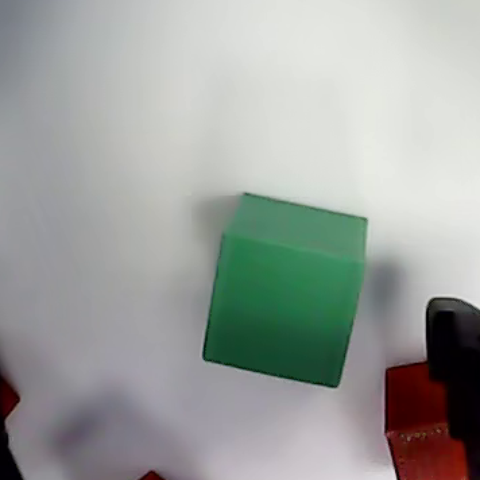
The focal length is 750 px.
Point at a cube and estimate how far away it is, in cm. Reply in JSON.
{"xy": [291, 260], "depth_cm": 10.1}
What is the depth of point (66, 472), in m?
0.132
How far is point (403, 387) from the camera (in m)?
0.116
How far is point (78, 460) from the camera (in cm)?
13.2
